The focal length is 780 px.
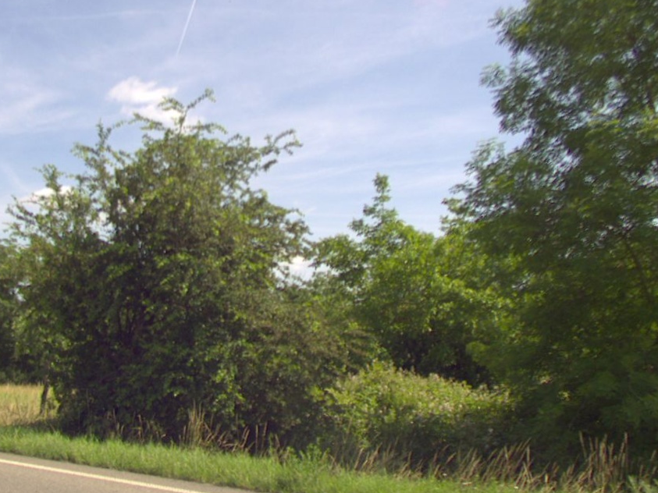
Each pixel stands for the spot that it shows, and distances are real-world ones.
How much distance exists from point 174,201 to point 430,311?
14.6m

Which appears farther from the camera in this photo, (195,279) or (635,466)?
(635,466)

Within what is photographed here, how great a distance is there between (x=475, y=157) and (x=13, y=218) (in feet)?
25.0

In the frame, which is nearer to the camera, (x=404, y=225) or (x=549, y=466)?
(x=549, y=466)

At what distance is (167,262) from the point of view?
11.8m

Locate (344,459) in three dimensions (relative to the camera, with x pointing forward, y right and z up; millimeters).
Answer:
(14763, 289, -3884)

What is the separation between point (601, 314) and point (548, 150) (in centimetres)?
411

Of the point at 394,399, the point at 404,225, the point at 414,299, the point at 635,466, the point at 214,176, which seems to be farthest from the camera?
the point at 404,225

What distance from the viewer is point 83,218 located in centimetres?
1294

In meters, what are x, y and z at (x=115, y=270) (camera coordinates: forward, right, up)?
(12.19, -3.40, -0.34)

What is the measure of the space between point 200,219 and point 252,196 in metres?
1.97

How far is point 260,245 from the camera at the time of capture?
12.7 m

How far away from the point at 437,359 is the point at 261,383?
45.2 feet

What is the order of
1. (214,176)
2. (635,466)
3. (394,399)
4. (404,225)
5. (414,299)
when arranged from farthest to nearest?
(404,225) > (414,299) > (394,399) > (635,466) > (214,176)

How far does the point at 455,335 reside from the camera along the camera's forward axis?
25873mm

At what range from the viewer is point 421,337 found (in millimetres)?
25077

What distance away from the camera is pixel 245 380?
39.1 ft

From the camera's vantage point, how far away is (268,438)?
12225mm

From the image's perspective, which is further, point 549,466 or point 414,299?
point 414,299

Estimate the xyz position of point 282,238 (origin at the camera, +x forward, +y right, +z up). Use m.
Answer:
(13.59, -0.81, 0.14)

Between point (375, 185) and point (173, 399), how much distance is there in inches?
663

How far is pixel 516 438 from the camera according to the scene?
16.3m

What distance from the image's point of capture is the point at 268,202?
13526mm
